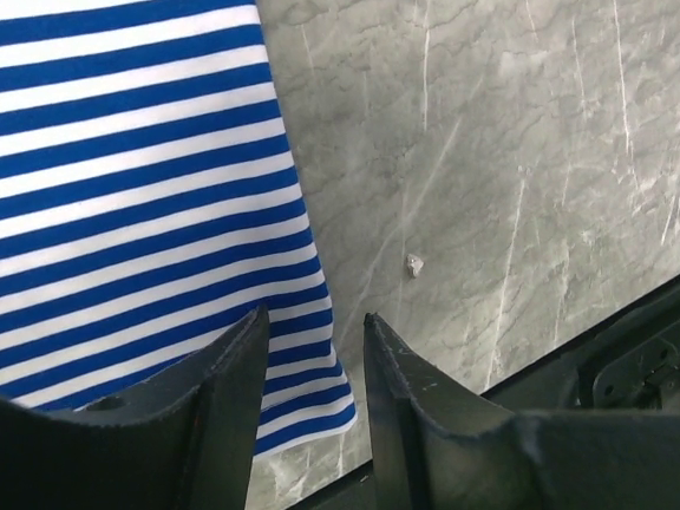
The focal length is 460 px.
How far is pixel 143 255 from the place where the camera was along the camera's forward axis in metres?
0.131

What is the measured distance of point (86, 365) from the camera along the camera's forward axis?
0.131 metres

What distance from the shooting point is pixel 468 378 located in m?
0.199

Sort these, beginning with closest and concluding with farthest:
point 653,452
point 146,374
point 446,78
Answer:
point 653,452 → point 146,374 → point 446,78

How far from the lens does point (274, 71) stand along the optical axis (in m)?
0.136

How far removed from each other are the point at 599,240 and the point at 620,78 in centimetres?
6.9

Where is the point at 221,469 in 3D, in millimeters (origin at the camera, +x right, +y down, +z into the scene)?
(-23, 42, 89)

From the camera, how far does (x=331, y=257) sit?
158mm

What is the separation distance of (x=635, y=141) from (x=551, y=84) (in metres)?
0.058

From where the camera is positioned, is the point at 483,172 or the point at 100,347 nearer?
the point at 100,347

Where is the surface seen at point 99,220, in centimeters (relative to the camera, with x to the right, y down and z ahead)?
(-6.5, -0.9, 12.5)

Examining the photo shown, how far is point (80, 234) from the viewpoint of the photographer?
12.4 cm

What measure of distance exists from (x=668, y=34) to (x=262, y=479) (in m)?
0.246

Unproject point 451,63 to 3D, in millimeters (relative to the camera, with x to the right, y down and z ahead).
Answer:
(38, -65, 159)

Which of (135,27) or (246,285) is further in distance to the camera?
(246,285)

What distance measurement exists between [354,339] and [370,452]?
53 mm

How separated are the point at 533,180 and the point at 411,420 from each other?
5.81 inches

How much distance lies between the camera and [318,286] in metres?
0.154

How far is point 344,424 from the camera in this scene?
0.170 m

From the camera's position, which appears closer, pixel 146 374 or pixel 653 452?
pixel 653 452

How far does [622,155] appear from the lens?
0.205 meters

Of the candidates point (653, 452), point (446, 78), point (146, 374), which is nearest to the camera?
point (653, 452)

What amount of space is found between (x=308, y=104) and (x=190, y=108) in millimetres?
36
